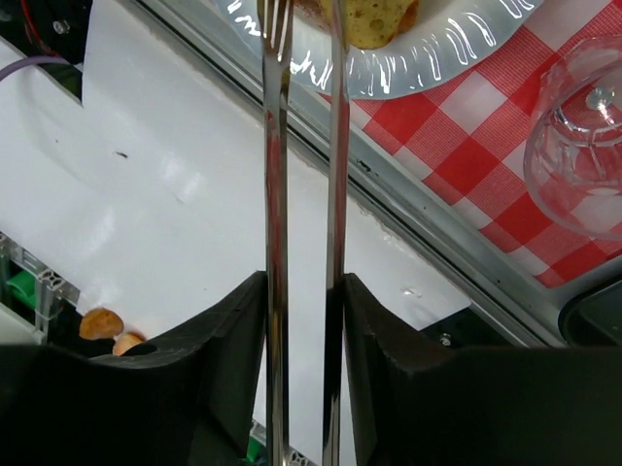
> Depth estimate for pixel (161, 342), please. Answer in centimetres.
8.0 centimetres
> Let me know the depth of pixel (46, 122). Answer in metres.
0.423 metres
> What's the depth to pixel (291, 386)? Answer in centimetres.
54.2 centimetres
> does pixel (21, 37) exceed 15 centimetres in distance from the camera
yes
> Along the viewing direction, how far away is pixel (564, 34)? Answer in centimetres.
20.7 centimetres
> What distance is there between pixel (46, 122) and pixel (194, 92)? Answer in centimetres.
22.2 centimetres
